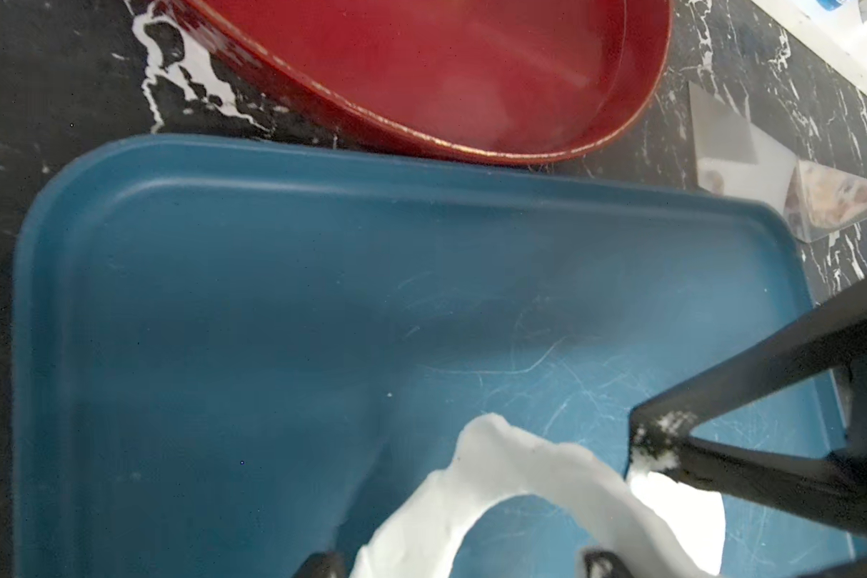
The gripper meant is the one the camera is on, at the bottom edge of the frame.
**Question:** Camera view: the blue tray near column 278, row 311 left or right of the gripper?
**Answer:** Left.

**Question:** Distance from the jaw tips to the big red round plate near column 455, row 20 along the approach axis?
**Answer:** Roughly 17.5 cm.

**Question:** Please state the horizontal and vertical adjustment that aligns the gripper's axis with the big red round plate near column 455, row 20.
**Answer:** Left 0.5 cm, up 9.7 cm.

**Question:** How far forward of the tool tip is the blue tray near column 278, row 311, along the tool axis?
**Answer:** Roughly 6.6 cm.

